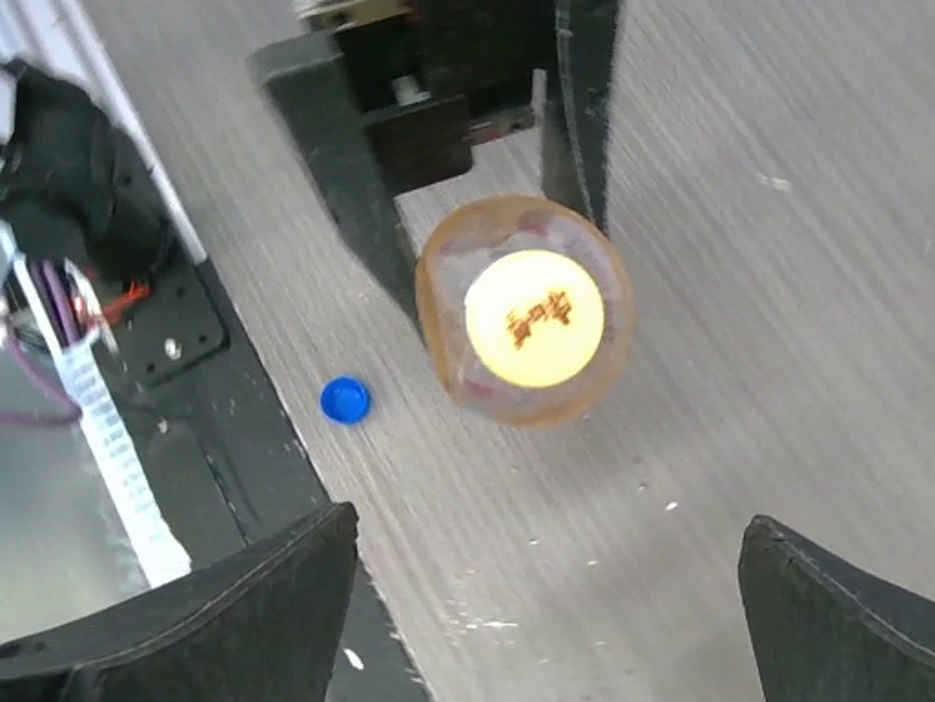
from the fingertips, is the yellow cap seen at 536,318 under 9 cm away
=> Yes.
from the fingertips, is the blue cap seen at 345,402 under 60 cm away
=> Yes.
